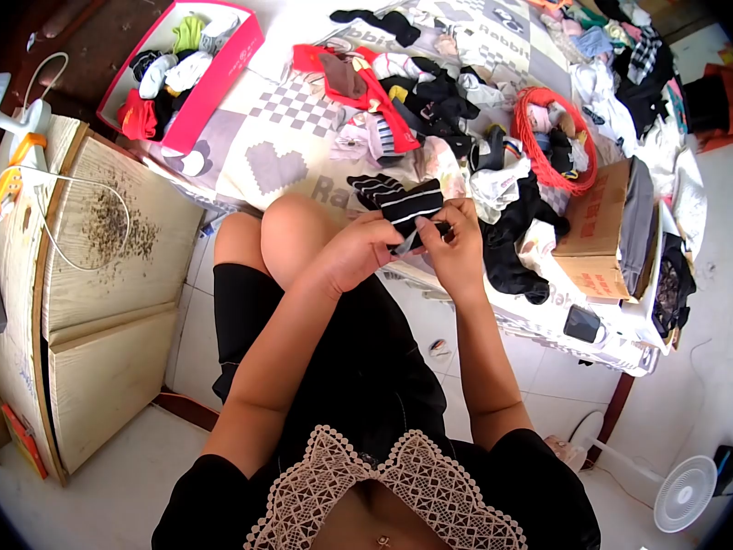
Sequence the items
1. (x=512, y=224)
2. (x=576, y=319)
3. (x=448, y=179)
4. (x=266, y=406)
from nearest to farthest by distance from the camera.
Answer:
1. (x=266, y=406)
2. (x=448, y=179)
3. (x=512, y=224)
4. (x=576, y=319)

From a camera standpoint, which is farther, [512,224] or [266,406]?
[512,224]

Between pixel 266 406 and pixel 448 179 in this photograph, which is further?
pixel 448 179

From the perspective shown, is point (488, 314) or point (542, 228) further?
point (542, 228)

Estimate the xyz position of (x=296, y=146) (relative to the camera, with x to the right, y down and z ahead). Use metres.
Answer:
(-0.130, -0.240, 0.478)

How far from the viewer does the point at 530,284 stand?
52.9cm

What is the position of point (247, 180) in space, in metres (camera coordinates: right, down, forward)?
(-0.219, -0.174, 0.469)

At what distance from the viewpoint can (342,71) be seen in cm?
44.1

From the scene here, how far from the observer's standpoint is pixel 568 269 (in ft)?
1.827

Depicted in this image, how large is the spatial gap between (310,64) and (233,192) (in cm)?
30.6

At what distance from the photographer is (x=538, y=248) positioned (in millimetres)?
561

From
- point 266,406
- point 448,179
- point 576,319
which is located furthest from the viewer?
point 576,319

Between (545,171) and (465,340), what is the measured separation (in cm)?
43.1

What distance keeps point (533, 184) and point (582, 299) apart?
1.178 ft

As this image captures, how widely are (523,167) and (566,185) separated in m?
0.132

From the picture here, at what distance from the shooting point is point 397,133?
443 mm

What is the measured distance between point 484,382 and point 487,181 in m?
0.388

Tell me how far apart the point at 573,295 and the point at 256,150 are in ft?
2.661

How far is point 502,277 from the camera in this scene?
1.787 ft

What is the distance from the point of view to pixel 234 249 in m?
0.447

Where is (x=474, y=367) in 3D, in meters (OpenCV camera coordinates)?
(0.146, 0.124, 0.348)

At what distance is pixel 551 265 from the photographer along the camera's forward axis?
578mm

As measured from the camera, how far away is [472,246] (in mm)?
302
